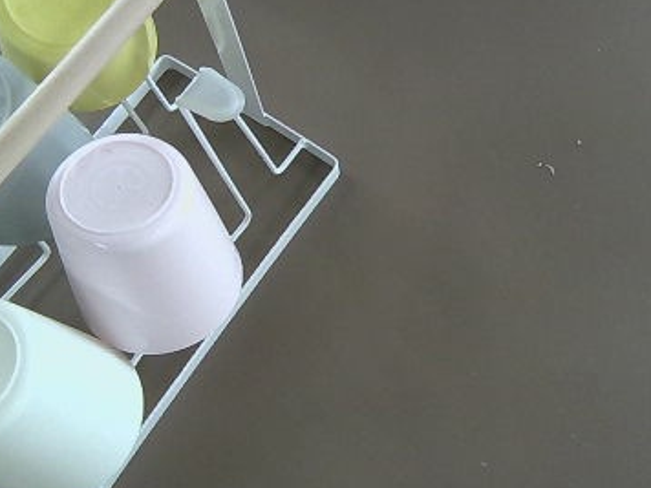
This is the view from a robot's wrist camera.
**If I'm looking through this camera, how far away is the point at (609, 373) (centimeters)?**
46.5

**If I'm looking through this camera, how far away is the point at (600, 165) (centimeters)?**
50.2

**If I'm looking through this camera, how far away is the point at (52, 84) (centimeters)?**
34.3

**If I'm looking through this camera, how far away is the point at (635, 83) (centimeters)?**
51.7

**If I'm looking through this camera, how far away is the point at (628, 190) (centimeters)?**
49.6

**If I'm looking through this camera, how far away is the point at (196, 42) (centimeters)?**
54.5

